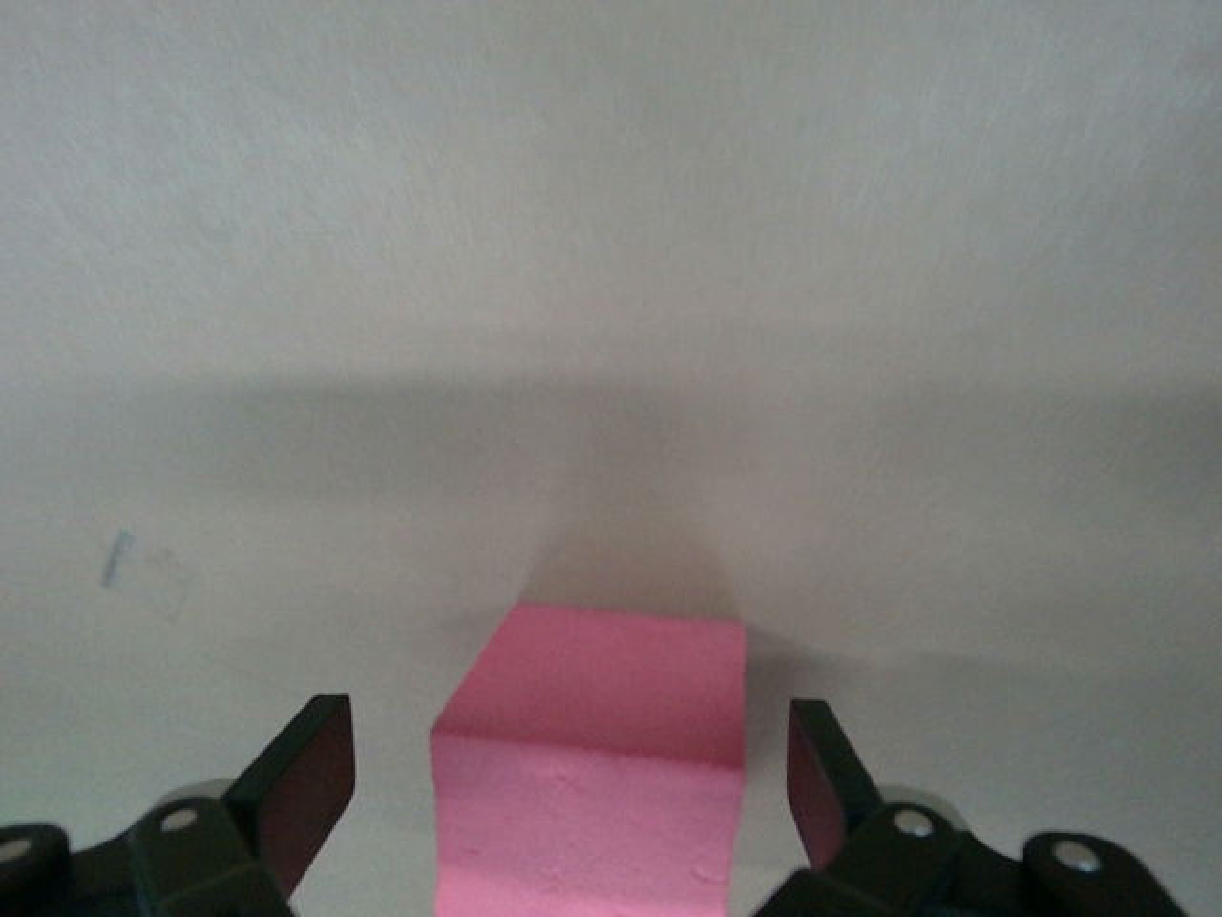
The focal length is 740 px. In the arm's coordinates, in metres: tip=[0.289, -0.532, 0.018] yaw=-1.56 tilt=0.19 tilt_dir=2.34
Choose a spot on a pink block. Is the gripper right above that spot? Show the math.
Pink block: at (587, 744)
Spot straight below the gripper: (570, 746)
Error right in the image ~ 0.009 m
Error up in the image ~ 0.019 m
Image right, in the arm's axes = (cos(yaw), sin(yaw)) = (cos(-1.56), sin(-1.56)) = (0.011, -1.000)
Image up, in the arm's axes = (-sin(yaw), cos(yaw)) = (1.000, 0.011)
Move = error right * image right + error up * image up = 0.009 * (0.011, -1.000) + 0.019 * (1.000, 0.011) = (0.019, -0.009) m
Target = tip + move = (0.289, -0.532) + (0.019, -0.009) = (0.308, -0.541) m
Distance to move = sqrt(0.019**2 + (-0.009)**2) = 0.021 m
Lined up (within 0.02 m)? 0.021 >= 0.02, so no
